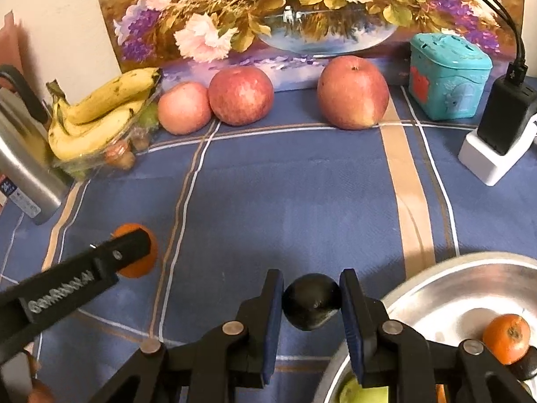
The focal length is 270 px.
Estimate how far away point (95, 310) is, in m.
0.189
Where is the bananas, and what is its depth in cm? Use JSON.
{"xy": [98, 111], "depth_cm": 26.1}
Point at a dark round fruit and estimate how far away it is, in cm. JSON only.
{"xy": [310, 301], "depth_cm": 10.4}
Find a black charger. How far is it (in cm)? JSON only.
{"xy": [506, 116], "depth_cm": 17.2}
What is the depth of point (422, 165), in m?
0.234
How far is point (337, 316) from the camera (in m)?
0.173
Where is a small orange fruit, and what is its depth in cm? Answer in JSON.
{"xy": [506, 338], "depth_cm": 12.0}
